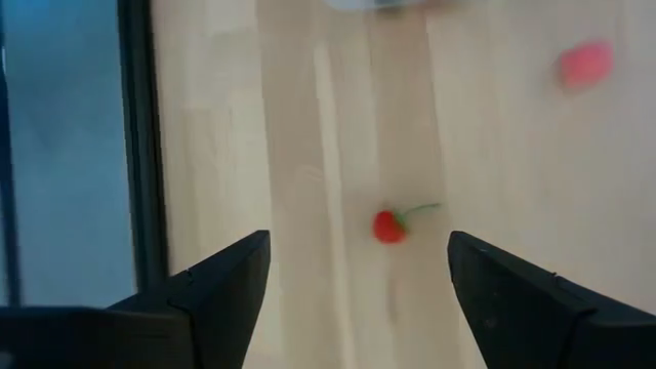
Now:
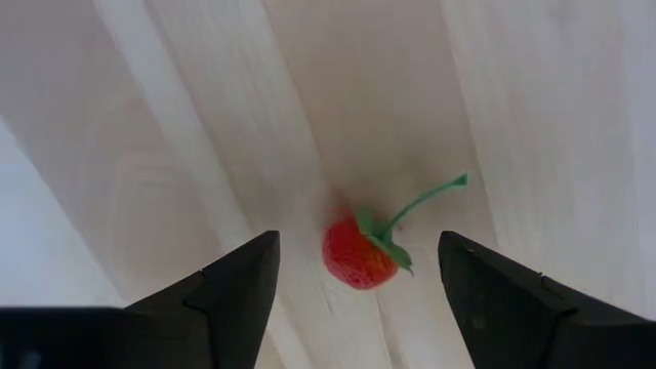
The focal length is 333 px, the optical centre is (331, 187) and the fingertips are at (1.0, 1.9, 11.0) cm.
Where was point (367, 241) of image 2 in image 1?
[396, 221]
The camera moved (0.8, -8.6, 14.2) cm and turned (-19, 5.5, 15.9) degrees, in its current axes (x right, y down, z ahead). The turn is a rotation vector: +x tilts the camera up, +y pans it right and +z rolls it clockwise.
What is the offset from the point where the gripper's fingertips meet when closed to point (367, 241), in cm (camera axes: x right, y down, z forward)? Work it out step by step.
Same point in image 1: (396, 221)
Lens distortion: small
Without the rotation = (396, 221) rotated by (19, -5.5, -15.9) degrees = (356, 96)
Shift in y = 96 − 241 = -145 px
Pixels from centre = 96 − 187 = -91 px
Depth = (focal length × move down − pixels from centre × move ahead) / shift = (333 × (-8.6) − (-91) × 14.2) / (-145) = (-2863.8 − (-1292.2)) / (-145) = -1571.6 / (-145) = 10.8 cm
Right of the camera = (x − centre x) × depth / focal length = (367 − 331) × 10.8 / 333 = 1.2 cm
Down from the camera = (y − centre y) × depth / focal length = (241 − 187) × 10.8 / 333 = 1.8 cm
Offset = (right, down, depth) − fingertips = (1.2, 1.8, 10.8) − (1.0, 1.9, 11.0) = (0.2, -0.1, -0.2) cm
Would closing now pinch that exact spot? yes
